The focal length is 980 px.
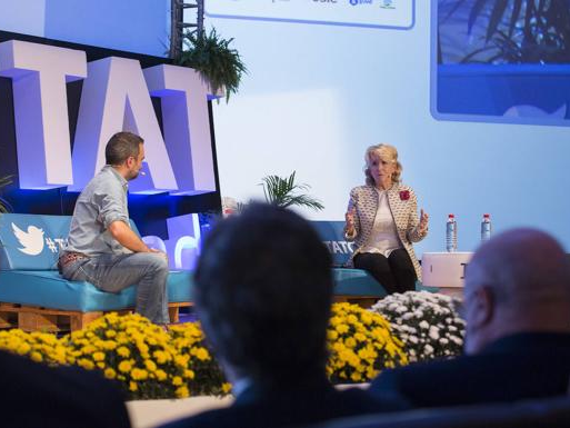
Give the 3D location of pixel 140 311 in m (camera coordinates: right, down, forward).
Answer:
(-0.77, 0.52, 5.23)

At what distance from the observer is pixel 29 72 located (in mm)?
6775

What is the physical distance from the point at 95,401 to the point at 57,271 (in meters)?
5.19

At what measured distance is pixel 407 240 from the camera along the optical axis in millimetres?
6275

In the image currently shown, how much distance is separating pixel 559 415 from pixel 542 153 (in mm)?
7944

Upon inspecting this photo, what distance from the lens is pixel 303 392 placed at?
93 centimetres

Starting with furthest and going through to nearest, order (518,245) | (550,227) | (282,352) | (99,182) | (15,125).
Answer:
(550,227), (15,125), (99,182), (518,245), (282,352)

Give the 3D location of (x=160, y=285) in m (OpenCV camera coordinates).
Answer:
(-0.65, 0.37, 5.15)

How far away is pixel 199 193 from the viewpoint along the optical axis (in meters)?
7.86

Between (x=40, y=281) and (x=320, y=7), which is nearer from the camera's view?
(x=40, y=281)

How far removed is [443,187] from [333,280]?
7262 mm

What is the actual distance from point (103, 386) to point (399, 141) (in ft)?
23.3

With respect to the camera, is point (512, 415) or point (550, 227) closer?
point (512, 415)

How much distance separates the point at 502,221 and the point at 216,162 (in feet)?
8.04

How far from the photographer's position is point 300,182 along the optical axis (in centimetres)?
780

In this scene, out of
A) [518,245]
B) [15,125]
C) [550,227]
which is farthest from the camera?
[550,227]

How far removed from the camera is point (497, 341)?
4.11 ft

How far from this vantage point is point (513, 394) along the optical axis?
46.0 inches

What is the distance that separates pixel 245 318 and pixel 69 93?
659 cm

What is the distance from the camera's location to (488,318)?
1308 millimetres

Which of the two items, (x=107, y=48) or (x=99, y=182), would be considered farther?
(x=107, y=48)

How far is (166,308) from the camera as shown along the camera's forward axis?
17.1 ft

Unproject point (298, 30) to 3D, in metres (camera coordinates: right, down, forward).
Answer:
(0.11, -1.45, 7.77)
